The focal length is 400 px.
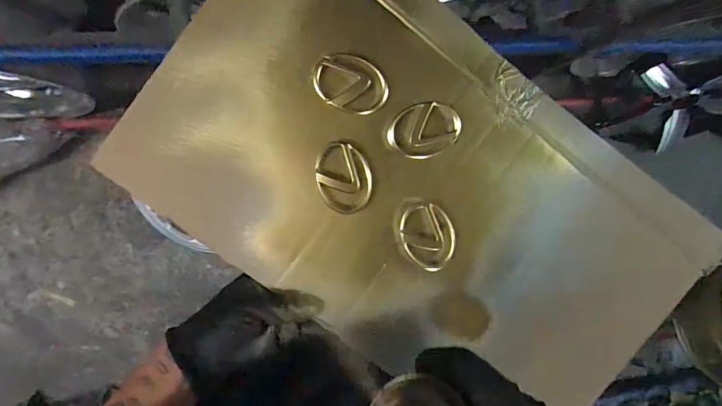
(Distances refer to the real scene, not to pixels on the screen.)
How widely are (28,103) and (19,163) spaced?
0.191 m

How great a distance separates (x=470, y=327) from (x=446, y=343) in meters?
0.027

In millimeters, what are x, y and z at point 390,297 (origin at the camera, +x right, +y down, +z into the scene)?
(27, 88, 375)

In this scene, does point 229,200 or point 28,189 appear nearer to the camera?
point 229,200

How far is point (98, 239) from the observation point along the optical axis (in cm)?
127.8

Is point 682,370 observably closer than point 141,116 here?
No

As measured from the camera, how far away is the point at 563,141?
1.252 feet

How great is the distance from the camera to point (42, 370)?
126.8 centimetres

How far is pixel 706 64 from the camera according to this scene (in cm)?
115.9

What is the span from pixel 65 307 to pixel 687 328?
2.203m

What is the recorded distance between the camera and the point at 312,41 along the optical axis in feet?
1.140

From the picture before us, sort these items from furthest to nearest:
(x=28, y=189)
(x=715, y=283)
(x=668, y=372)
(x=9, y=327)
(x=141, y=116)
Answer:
(x=668, y=372), (x=715, y=283), (x=9, y=327), (x=28, y=189), (x=141, y=116)

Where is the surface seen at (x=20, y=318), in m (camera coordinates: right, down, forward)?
(-1.091, 0.369, 1.295)

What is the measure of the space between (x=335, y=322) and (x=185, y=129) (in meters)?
0.215

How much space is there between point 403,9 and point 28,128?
1.143m

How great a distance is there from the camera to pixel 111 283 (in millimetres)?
1293

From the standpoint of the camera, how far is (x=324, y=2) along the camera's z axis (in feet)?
1.115

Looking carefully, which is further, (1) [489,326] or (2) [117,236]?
(2) [117,236]

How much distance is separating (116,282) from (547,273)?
1341 mm

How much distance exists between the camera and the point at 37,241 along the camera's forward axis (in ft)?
4.141

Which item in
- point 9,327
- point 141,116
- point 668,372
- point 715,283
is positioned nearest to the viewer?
point 141,116

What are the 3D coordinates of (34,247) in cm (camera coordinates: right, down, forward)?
(-102.5, 14.0, 127.0)

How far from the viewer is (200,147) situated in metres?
0.354
